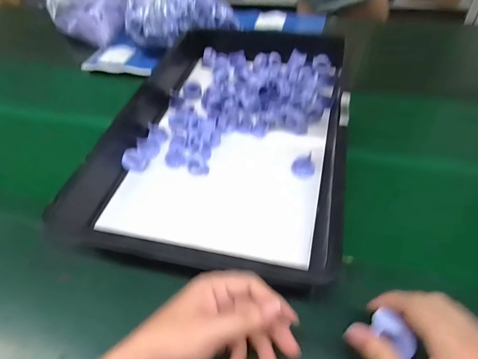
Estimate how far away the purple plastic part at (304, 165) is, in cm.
51.0
